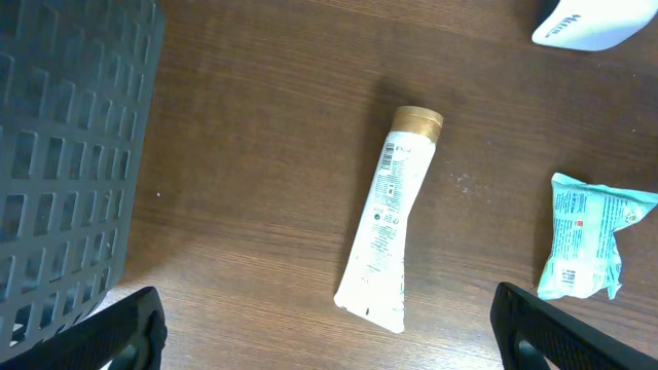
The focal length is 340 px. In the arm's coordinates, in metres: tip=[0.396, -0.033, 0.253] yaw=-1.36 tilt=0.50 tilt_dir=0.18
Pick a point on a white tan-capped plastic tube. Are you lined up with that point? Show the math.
White tan-capped plastic tube: pixel (371, 289)
Where the gripper would land: (325, 227)
Gap right in the picture ≈ 0.045 m
Gap up in the picture ≈ -0.058 m
Picture right, in the arm's axes = (cos(yaw), sin(yaw)) = (cos(-1.36), sin(-1.36)) = (0.209, -0.978)
Picture up, in the arm's axes = (-sin(yaw), cos(yaw)) = (0.978, 0.209)
Move = gap right × picture right + gap up × picture up = 0.045 × (0.209, -0.978) + (-0.058) × (0.978, 0.209) = (-0.047, -0.056) m
Target = tip + move = (0.396, -0.033) + (-0.047, -0.056) = (0.349, -0.089) m
Distance to move = √((-0.047)² + (-0.056)²) = 0.073 m
Lined up (within 0.02 m)? 0.073 ≥ 0.02, so no
